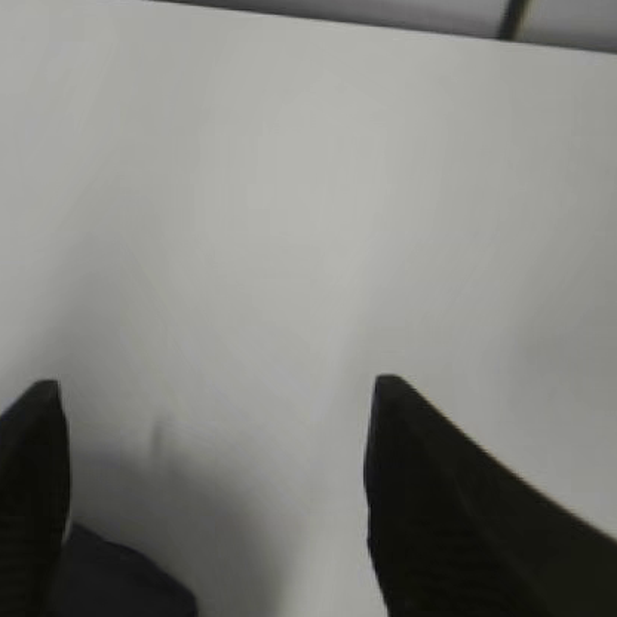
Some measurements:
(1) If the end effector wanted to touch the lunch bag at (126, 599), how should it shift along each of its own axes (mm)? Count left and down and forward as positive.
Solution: (27, 124, 77)
